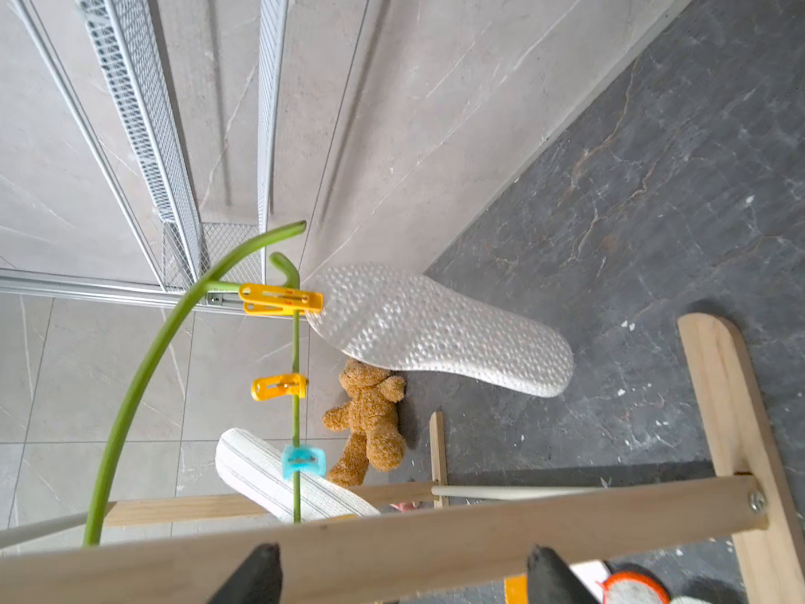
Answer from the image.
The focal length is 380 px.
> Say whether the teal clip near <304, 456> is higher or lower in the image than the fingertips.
higher
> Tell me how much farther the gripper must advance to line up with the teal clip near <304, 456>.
approximately 119 millimeters
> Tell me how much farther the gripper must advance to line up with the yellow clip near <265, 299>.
approximately 187 millimeters
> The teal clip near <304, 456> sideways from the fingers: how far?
left 65 millimeters
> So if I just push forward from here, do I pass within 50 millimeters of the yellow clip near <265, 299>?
no
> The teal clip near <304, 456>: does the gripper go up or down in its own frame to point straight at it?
down
